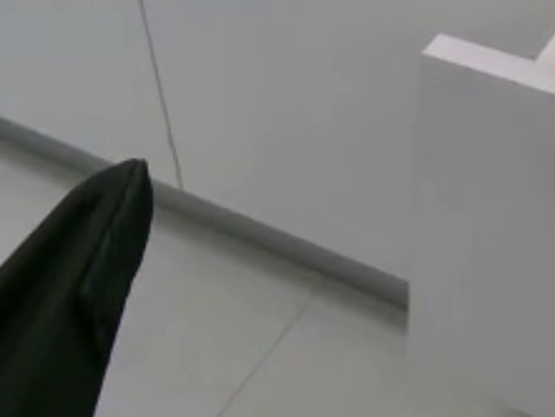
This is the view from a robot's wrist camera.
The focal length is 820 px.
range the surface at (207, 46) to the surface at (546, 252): 463 millimetres.
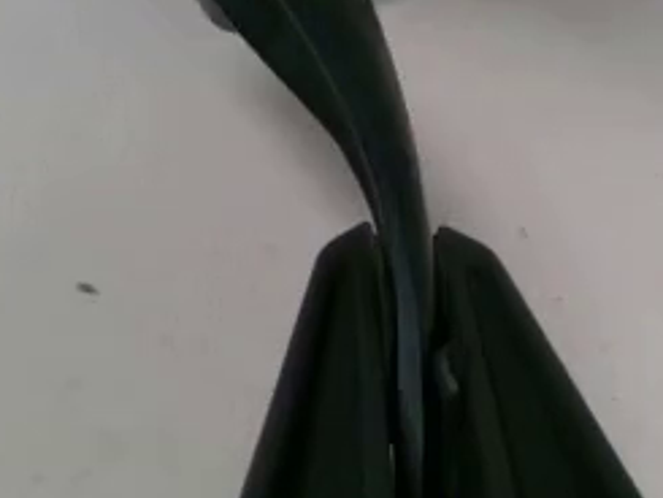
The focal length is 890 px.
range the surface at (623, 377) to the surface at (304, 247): 56 millimetres.
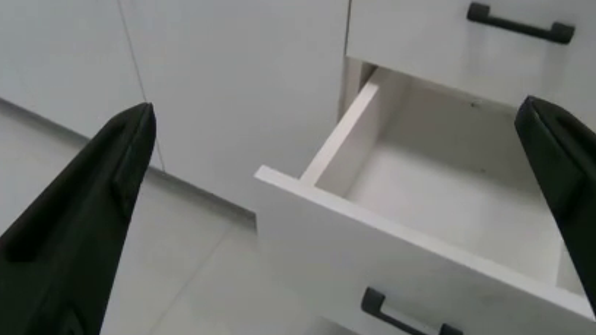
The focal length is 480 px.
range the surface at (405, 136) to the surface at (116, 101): 557 millimetres.
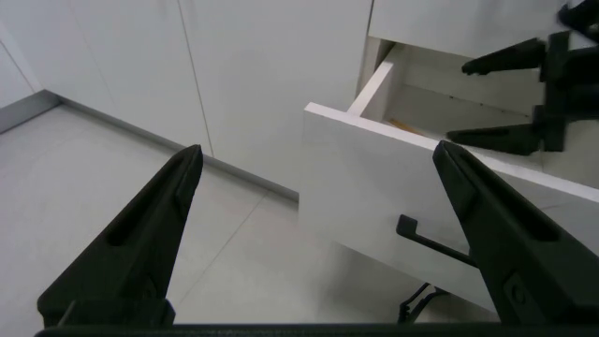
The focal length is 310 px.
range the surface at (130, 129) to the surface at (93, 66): 239 millimetres.
